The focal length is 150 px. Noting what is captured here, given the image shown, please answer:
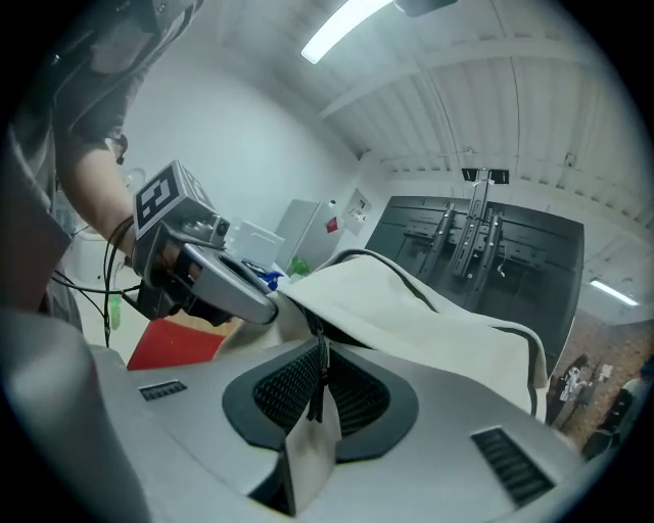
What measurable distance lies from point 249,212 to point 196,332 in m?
1.68

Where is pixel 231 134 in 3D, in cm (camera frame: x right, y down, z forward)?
(-107.5, -142.4, 129.7)

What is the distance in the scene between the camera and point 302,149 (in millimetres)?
1765

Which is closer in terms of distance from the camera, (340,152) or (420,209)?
(420,209)

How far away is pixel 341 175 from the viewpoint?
7.082ft

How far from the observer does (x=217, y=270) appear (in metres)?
0.11

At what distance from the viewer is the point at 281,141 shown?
159.9cm

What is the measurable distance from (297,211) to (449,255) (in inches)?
59.29

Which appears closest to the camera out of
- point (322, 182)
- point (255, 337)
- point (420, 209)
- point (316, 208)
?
point (255, 337)

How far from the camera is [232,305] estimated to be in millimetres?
118

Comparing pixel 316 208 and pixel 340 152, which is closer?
pixel 316 208

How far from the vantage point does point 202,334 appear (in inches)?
11.93

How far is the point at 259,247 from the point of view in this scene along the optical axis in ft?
3.12

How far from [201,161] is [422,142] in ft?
8.93

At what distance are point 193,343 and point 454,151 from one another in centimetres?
274.0

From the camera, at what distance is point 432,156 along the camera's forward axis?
1694 mm

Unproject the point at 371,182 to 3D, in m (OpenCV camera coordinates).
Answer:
(0.755, -1.301, 2.378)
